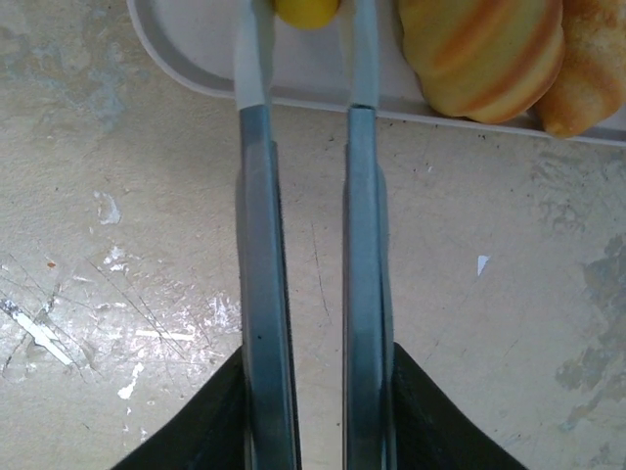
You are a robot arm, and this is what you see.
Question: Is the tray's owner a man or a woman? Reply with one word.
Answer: Unknown

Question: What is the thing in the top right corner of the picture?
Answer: A bread roll, possibly fake

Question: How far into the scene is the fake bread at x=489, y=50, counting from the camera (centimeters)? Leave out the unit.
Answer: 16.2

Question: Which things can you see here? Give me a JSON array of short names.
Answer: ["gripper fingers", "white tray", "yellow round object", "striped bread roll", "golden-brown bread roll", "scuffed surface"]

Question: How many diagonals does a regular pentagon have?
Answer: Five diagonals

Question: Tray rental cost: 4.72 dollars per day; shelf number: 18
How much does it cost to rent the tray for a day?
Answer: 4.72 dollars

